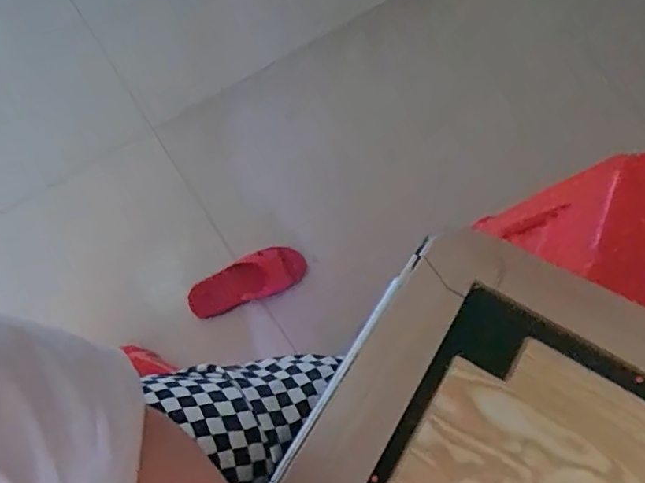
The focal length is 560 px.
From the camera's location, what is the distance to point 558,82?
126.0cm

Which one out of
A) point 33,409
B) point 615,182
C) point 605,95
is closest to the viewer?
point 33,409

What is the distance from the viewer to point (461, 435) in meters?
0.412

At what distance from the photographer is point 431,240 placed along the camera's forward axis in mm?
465

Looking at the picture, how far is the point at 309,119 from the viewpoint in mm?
970

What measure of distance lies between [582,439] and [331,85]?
0.622 metres

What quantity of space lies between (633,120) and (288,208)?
2.842 feet

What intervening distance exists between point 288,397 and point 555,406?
277 mm

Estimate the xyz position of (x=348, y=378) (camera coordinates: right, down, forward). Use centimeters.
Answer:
(2.0, 10.8, 43.6)

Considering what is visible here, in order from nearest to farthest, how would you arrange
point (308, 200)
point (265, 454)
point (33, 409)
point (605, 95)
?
point (33, 409) → point (265, 454) → point (308, 200) → point (605, 95)

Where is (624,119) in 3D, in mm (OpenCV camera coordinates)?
(720, -290, 1369)

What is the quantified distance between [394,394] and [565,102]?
1.095 m

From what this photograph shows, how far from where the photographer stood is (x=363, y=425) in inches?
16.57

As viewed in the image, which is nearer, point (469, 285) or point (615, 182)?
point (469, 285)

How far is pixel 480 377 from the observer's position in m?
0.430

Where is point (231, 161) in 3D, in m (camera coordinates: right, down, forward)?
(-0.166, -0.145, 1.033)

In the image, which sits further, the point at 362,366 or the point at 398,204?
the point at 398,204

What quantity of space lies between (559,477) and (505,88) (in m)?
0.980

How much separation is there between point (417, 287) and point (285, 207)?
0.761 m

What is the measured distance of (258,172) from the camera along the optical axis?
1.075m

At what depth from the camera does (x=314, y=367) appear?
640mm

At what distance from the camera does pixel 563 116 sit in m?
1.326

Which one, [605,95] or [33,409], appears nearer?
[33,409]
